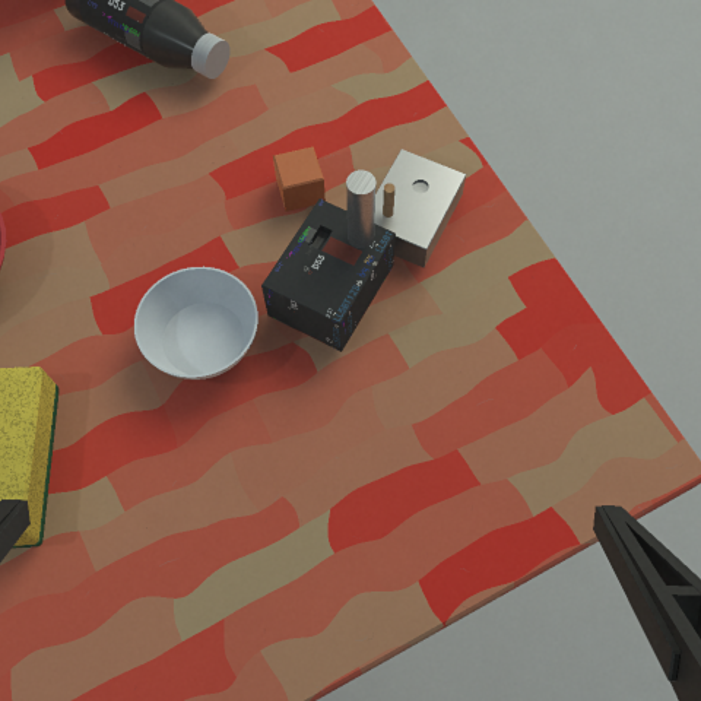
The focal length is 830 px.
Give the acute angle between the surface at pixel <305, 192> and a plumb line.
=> Around 1 degree
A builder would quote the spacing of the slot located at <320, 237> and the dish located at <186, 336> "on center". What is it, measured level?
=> Around 9.5 cm
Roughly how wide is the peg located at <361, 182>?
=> Around 1.7 cm
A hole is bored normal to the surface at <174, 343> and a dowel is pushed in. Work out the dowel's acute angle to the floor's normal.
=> Around 0 degrees
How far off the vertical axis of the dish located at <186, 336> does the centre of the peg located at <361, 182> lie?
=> Around 11.8 cm
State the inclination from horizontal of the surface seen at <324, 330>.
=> Around 90 degrees
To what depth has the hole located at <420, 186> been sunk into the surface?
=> Around 0.3 cm
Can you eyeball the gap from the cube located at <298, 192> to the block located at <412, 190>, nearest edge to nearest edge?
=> Around 3.6 cm
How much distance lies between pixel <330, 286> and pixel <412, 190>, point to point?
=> Around 10.4 cm
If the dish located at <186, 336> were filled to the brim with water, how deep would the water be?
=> Around 2.7 cm
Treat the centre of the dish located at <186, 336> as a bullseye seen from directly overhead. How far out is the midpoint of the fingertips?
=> Around 22.2 cm
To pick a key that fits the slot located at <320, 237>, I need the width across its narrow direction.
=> Around 0.9 cm
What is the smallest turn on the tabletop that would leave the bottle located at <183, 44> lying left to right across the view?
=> Around 34 degrees
